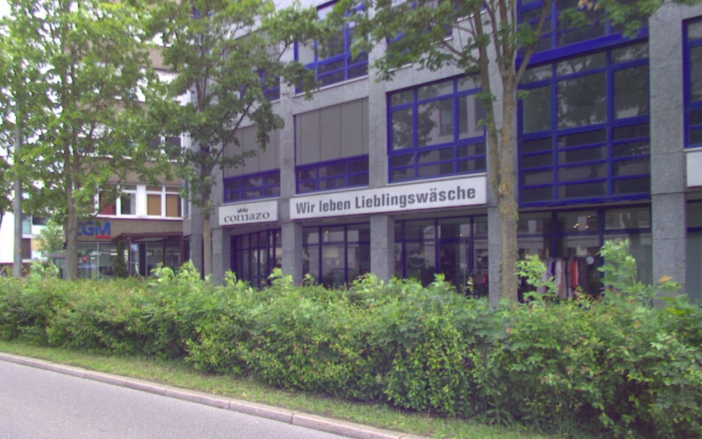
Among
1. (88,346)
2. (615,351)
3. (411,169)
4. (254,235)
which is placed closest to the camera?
(615,351)

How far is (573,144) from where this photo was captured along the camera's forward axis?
596 inches

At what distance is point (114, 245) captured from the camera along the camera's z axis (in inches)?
1190

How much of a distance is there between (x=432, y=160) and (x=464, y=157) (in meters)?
0.99

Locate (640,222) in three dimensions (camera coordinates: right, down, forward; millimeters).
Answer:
(7867, 125, 16298)

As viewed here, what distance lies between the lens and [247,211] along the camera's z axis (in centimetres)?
2049

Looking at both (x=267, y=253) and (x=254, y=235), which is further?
(x=254, y=235)

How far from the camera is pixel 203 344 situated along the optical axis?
710cm

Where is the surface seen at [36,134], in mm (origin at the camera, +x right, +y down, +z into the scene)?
(-12094, -3200, 20515)

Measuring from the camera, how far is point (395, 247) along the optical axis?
17.6 m

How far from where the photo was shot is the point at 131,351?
332 inches

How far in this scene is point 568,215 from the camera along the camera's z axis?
17.4 metres

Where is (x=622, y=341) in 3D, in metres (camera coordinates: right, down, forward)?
(2.10, 0.93, 4.55)

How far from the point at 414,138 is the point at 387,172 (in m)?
2.70

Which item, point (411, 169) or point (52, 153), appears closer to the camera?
point (411, 169)

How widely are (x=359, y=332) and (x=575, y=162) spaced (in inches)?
433

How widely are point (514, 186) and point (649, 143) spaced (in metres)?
5.10

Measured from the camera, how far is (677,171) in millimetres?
13215

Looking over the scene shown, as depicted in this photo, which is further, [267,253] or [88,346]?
[267,253]

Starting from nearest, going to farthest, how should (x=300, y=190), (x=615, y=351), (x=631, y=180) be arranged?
1. (x=615, y=351)
2. (x=631, y=180)
3. (x=300, y=190)

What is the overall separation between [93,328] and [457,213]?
11978mm

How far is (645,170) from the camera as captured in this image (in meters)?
14.2

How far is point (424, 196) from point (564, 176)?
359 cm
